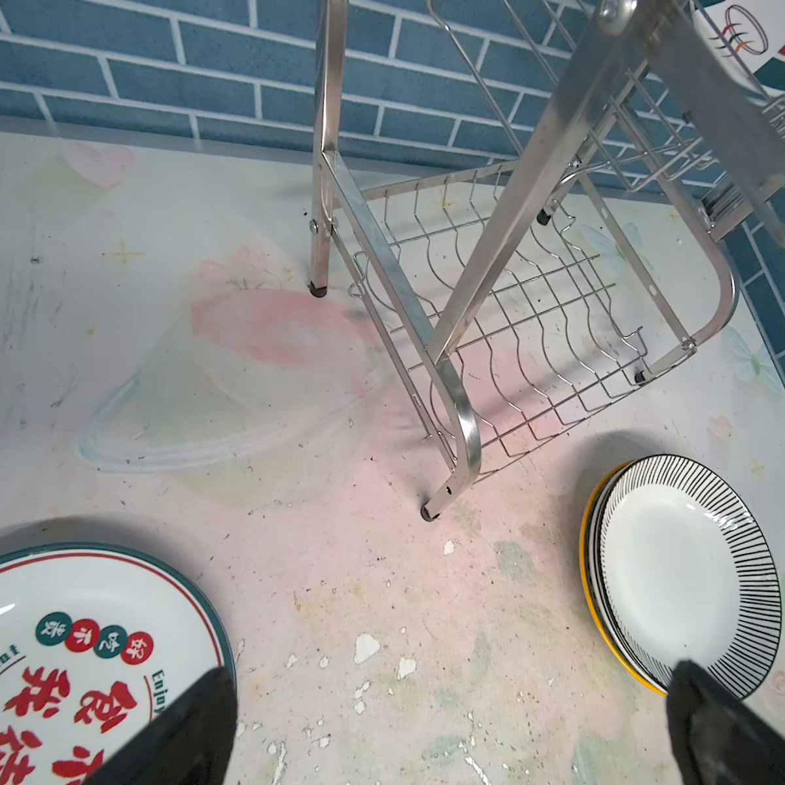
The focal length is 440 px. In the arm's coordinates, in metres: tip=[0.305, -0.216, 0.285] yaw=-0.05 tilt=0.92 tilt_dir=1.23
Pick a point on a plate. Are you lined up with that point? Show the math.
Plate: pixel (31, 663)
Where the gripper would land if it went straight down: (326, 632)
Gap right in the picture ≈ -0.176 m
Gap up in the picture ≈ -0.014 m
Picture right, in the arm's axes = (cos(yaw), sin(yaw)) = (cos(-0.05), sin(-0.05)) = (0.999, -0.050)
Picture up, in the arm's axes = (-sin(yaw), cos(yaw)) = (0.050, 0.999)
Move = gap right * picture right + gap up * picture up = -0.176 * (0.999, -0.050) + (-0.014) * (0.050, 0.999) = (-0.177, -0.005) m
Goal = tip + move = (0.305, -0.216) + (-0.177, -0.005) = (0.128, -0.221) m
Distance to move = sqrt((-0.177)^2 + (-0.005)^2) = 0.177 m
Lined up (within 0.02 m)? 0.177 >= 0.02, so no
